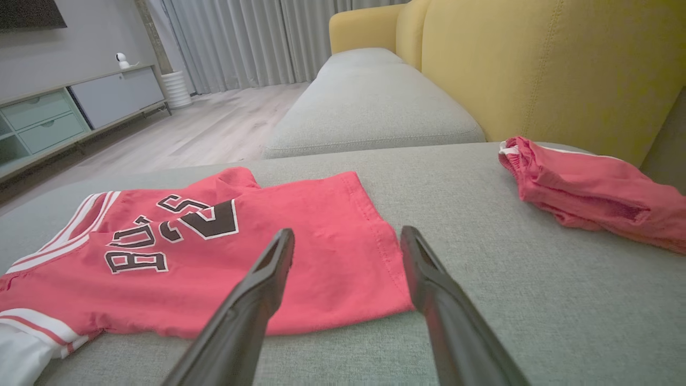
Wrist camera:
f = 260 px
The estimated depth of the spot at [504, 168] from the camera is 34.6 cm.
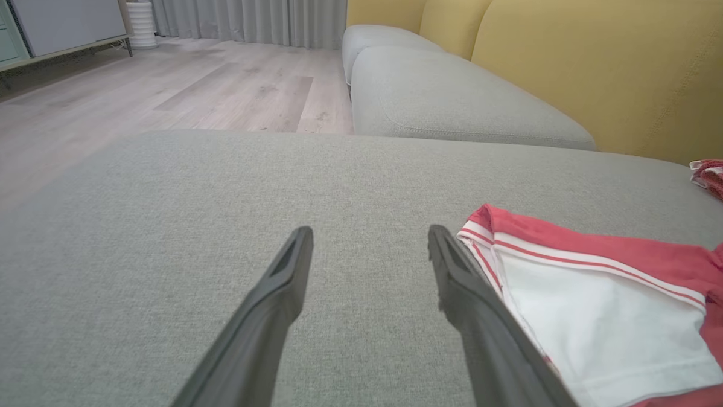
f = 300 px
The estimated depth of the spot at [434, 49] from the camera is 155.7 cm.
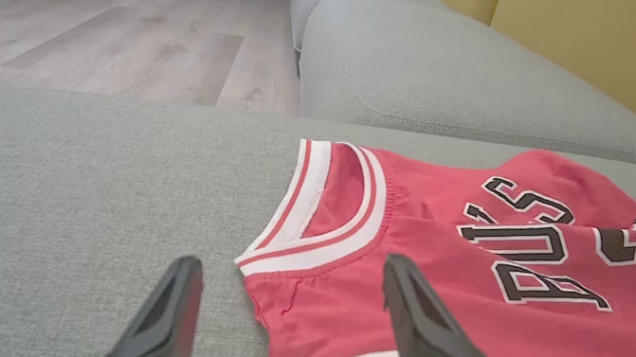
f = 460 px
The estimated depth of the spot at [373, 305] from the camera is 23.0 cm.
